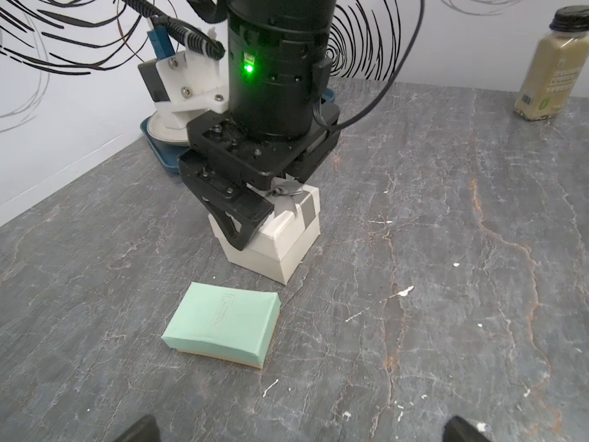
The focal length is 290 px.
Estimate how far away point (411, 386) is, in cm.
20.7
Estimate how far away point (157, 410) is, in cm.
21.9
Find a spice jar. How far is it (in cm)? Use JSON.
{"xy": [553, 67], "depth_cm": 34.8}
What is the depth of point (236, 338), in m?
0.215
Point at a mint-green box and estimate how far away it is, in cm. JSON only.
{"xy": [222, 323], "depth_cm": 22.5}
